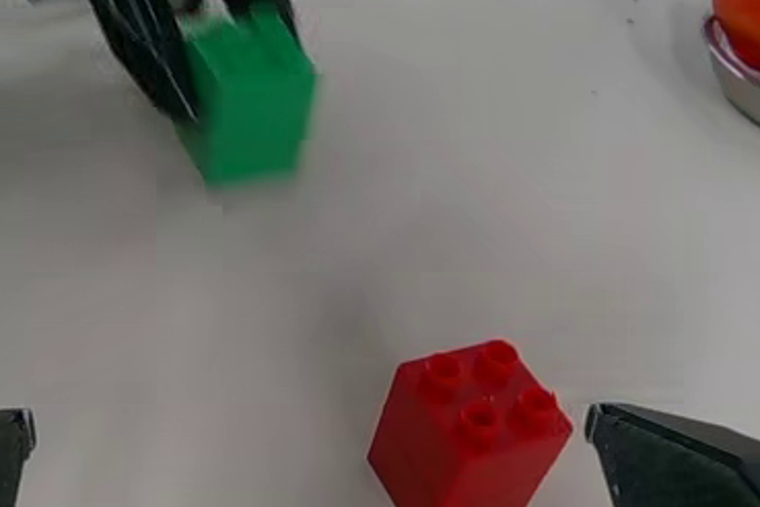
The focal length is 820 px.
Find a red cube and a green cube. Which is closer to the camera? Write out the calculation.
Red cube: at (474, 431), depth ≈ 17.6 cm
Green cube: at (254, 73), depth ≈ 25.4 cm
Compare the depths: 17.6 < 25.4
Answer: red cube
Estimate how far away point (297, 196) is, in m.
0.296
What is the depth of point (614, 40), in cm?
42.3
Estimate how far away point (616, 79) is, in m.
0.395
